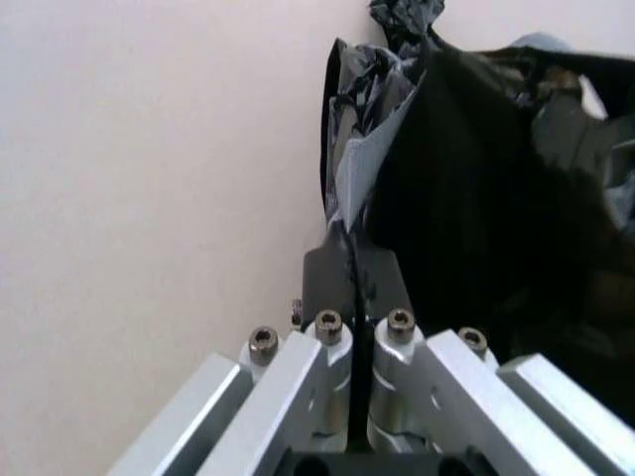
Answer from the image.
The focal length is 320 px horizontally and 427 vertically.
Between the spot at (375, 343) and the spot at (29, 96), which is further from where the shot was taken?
spot at (29, 96)
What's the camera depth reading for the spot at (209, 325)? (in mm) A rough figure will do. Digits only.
309
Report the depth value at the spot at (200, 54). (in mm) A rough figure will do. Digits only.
299
